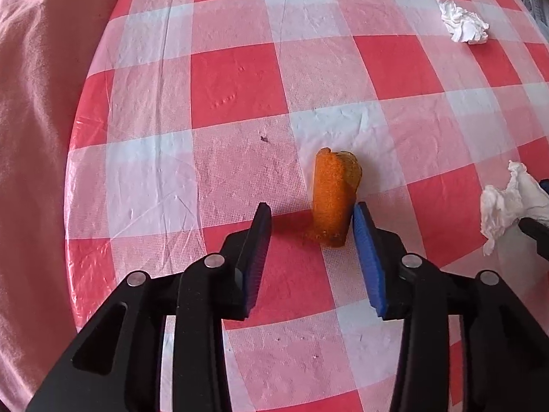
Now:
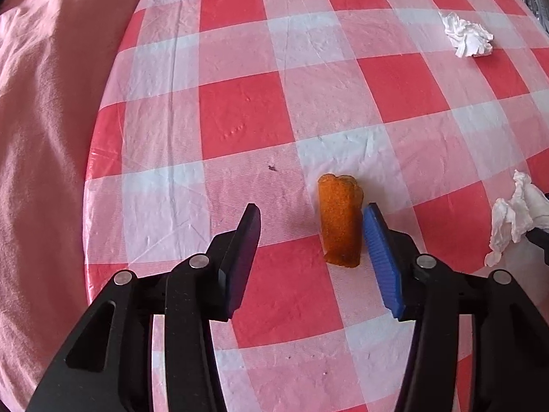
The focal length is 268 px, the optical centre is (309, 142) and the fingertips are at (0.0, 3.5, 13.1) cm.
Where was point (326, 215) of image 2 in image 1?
[319, 190]
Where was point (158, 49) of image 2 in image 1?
[150, 17]
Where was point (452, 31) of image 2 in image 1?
[448, 18]
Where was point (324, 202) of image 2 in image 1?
[317, 177]
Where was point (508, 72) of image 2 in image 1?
[501, 62]
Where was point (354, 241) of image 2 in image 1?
[347, 218]
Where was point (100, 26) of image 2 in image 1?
out of view
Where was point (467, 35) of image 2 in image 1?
[464, 22]
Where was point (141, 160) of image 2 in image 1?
[127, 129]
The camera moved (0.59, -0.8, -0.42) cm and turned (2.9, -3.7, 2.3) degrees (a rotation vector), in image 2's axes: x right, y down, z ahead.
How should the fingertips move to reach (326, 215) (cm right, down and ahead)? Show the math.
Match in image 1: (319, 190)
Lens distortion: small
Corrected for the turn = (319, 190) rotated by (-2.9, 3.7, -2.3) degrees = (339, 204)
Shift in x = 339 - 326 = 13 px
Pixels from centre = 339 - 309 = 30 px
Depth = (focal length * move right - pixels from centre * move ahead) / shift = (268 * 0.59 - 30 * (-0.42)) / 13 = (158.12 - (-12.6)) / 13 = 170.72 / 13 = 13.1 cm
Right of the camera = (x - centre x) * depth / focal length = (326 - 309) * 13.1 / 268 = 0.8 cm
Down from the camera = (y - centre y) * depth / focal length = (215 - 142) * 13.1 / 268 = 3.6 cm
From the fingertips = (right, down, depth) - fingertips = (0.8, 3.6, 13.1) - (0.0, 3.5, 13.1) = (0.8, 0.1, 0.0) cm
If I closed now, would that point be between the fingertips? yes
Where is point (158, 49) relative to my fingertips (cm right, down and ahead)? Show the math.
Match in image 1: (150, 17)
Lens distortion: too large to triangulate
Depth ≈ 18.1 cm
Right of the camera ≈ -12.2 cm
Down from the camera ≈ -7.5 cm
From the fingertips = (right, down, depth) - fingertips = (-12.2, -7.5, 18.1) - (0.0, 3.5, 13.1) = (-12.2, -11.0, 5.0) cm
If I closed now, would that point be between the fingertips? no
